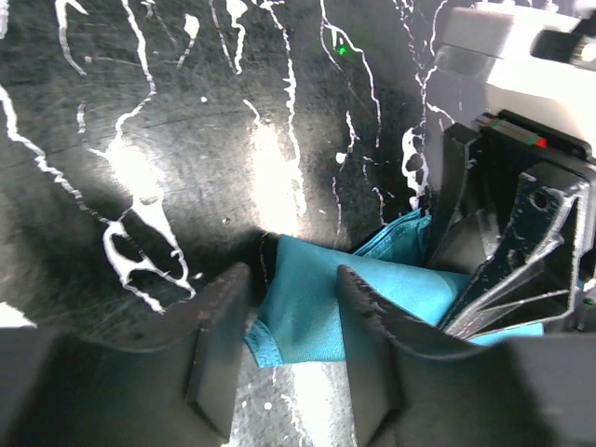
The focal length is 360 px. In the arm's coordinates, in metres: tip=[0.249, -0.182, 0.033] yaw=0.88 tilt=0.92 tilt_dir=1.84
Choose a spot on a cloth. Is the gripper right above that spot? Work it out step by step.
Cloth: pixel (296, 328)
Spot straight below the gripper: (280, 268)
Offset right in the picture ≈ -0.001 m
Offset up in the picture ≈ -0.023 m
Picture right, in the arm's axes = (cos(yaw), sin(yaw)) = (cos(0.88), sin(0.88)) = (0.637, 0.771)
Picture up, in the arm's axes = (-sin(yaw), cos(yaw)) = (-0.771, 0.637)
Move = offset right × picture right + offset up × picture up = -0.001 × (0.637, 0.771) + (-0.023) × (-0.771, 0.637) = (0.017, -0.015) m
Goal = tip + move = (0.249, -0.182) + (0.017, -0.015) = (0.266, -0.197) m
Distance to move = √(0.017² + (-0.015)²) = 0.023 m
Lined up (within 0.02 m)? 0.023 ≥ 0.02, so no
